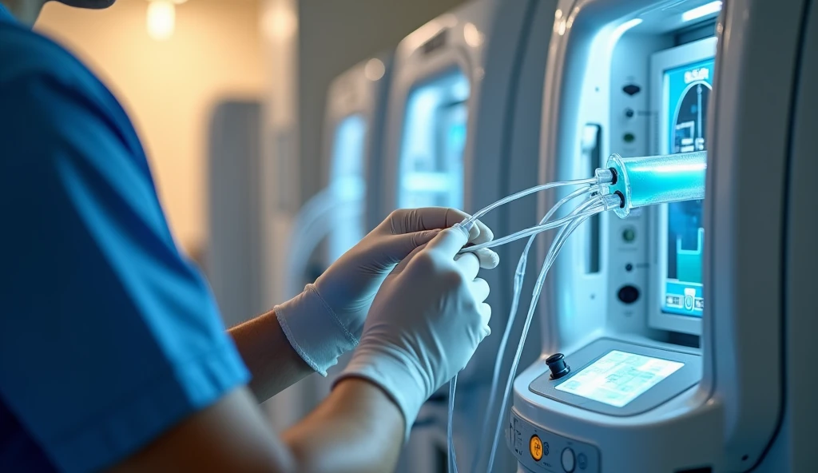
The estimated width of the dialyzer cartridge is 5 centimeters.
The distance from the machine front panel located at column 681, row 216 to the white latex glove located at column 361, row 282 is 36 centimeters.
